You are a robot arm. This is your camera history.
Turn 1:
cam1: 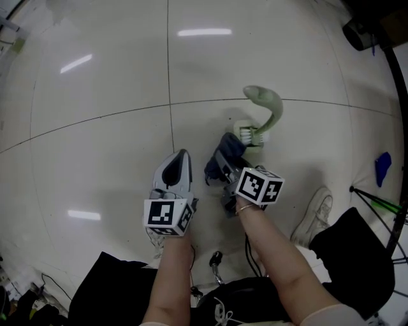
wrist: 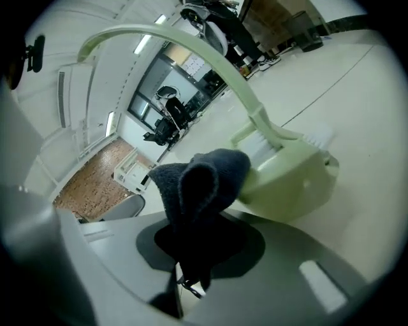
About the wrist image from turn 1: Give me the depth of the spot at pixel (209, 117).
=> 0.99 m
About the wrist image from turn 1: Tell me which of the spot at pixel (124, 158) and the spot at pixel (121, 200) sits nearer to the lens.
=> The spot at pixel (124, 158)
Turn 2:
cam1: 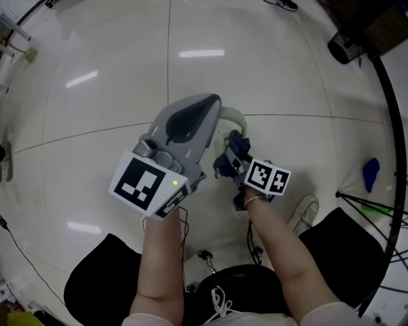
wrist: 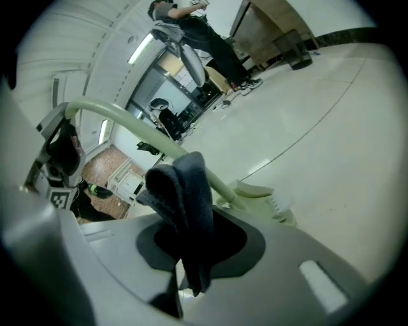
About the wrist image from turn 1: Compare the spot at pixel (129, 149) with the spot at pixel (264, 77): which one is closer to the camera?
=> The spot at pixel (264, 77)
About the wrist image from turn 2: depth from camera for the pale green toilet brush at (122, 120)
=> 0.08 m
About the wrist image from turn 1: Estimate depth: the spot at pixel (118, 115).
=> 3.05 m
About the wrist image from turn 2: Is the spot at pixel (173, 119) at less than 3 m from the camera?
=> Yes
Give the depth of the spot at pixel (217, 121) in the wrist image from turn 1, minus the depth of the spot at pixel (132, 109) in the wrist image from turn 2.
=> -2.40 m
